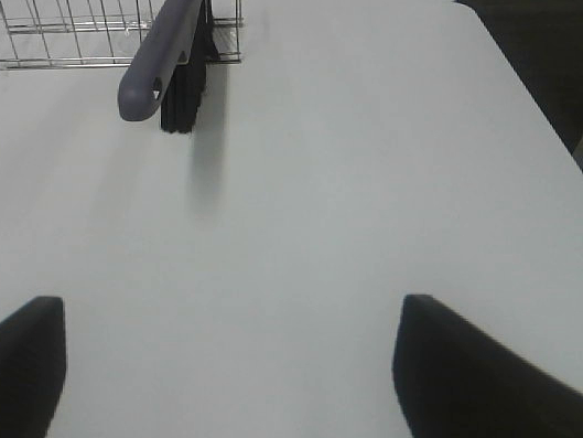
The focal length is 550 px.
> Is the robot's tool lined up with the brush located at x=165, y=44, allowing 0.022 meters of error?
no
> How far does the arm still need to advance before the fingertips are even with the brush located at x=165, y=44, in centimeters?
36.2
